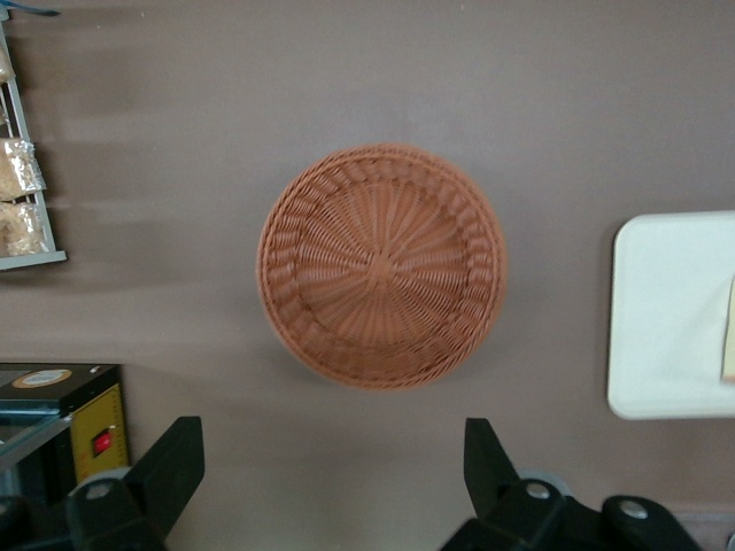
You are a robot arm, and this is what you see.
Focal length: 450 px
What vertical correction in the tool frame aligns the tool tip with the round reddish-brown basket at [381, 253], in meters? Roughly is fine.
Up 0.02 metres
How far left or right should I steer the arm to line up with the round reddish-brown basket, in meters? Roughly is fine.
Right 0.03 metres
how far in front of the tool tip is the round reddish-brown basket, along the approach
Measure in meters. Roughly is fine.
0.41 metres
